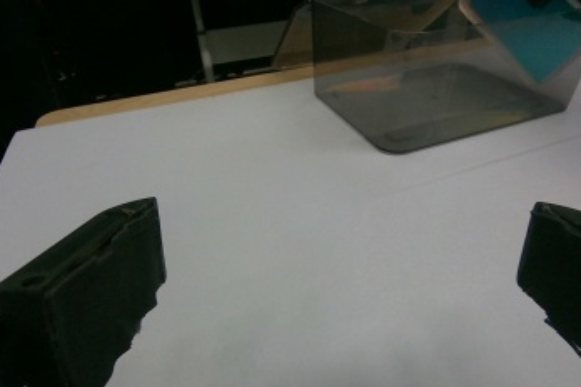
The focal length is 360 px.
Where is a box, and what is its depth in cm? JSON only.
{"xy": [433, 75], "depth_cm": 27.3}
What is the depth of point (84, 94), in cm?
161.6
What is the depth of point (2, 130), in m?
1.164
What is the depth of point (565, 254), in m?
0.076
